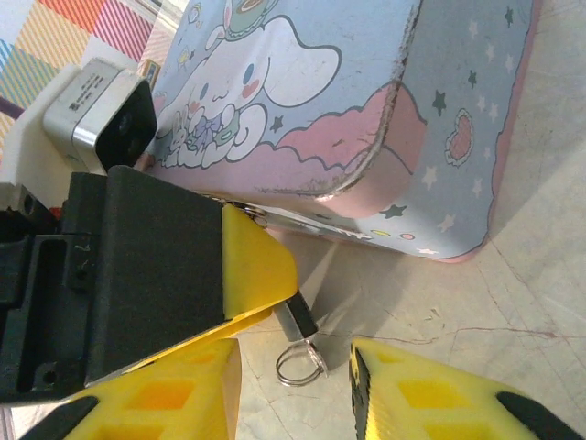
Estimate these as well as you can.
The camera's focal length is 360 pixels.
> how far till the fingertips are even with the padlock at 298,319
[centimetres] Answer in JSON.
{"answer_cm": 4.6}
